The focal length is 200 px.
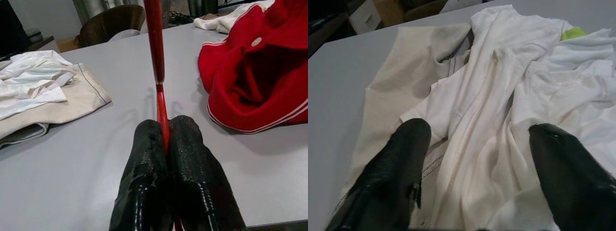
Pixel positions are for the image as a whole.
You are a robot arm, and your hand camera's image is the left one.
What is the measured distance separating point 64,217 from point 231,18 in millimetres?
527

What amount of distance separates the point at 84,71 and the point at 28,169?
0.750 ft

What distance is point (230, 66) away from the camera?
21.1cm

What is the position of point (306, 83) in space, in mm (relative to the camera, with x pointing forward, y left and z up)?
(160, -126, 25)

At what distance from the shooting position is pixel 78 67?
388 millimetres

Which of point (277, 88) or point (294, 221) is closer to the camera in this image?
point (294, 221)

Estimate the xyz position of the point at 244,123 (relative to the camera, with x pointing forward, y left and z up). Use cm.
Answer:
(18.3, -8.5, -0.9)

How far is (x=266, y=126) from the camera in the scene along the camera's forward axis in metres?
0.179

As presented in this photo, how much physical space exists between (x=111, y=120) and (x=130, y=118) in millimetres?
24

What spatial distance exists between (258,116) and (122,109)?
0.167m

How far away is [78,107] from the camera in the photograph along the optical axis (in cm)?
27.9

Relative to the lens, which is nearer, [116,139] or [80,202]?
[80,202]

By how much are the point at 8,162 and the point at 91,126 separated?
9.1 cm

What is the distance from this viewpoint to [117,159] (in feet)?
0.637

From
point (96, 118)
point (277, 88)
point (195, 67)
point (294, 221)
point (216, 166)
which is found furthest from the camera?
point (195, 67)

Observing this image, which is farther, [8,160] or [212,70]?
[212,70]

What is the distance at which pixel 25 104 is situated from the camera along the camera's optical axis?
269mm

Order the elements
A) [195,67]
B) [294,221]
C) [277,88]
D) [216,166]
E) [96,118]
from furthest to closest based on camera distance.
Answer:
[195,67] > [96,118] > [277,88] > [294,221] > [216,166]

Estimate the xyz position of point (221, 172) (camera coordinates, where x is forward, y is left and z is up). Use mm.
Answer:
(63, -22, -19)

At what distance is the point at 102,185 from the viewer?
0.170 meters

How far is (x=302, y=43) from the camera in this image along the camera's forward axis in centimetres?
16.0

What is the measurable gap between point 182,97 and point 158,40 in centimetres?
21.5

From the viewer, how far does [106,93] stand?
30.5cm
